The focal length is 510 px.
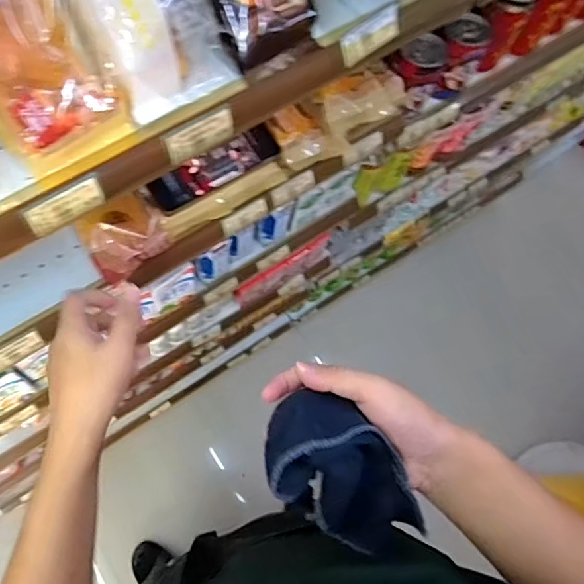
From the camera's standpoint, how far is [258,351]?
1.44 m

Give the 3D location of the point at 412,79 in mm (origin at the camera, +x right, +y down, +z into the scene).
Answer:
(139, -268, 679)

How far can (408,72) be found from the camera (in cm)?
67.4

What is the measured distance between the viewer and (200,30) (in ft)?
1.25

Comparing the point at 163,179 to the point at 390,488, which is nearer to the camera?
the point at 390,488

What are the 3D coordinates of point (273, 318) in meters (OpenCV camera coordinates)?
(-0.062, 0.060, 1.219)

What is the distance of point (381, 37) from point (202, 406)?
1.09 m

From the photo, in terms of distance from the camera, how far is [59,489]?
0.35m

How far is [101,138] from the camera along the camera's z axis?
0.36 metres

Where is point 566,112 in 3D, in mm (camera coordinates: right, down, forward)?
(673, -464, 1475)

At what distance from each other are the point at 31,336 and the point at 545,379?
1943mm

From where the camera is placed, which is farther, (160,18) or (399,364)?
(399,364)

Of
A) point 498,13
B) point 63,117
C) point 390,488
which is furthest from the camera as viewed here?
point 498,13

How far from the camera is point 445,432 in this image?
16.14 inches

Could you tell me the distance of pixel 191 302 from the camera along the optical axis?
76.0 centimetres

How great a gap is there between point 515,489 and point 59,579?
33.6 cm

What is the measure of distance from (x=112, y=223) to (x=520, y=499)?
42.7cm

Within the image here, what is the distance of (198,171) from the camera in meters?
0.57

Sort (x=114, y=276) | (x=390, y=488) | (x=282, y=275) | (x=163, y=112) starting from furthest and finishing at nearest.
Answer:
(x=282, y=275) > (x=114, y=276) > (x=390, y=488) > (x=163, y=112)

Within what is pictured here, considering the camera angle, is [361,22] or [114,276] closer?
[361,22]

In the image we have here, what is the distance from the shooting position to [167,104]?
1.267ft

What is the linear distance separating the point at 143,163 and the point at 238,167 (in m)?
0.20

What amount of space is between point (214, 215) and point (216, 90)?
0.18 metres
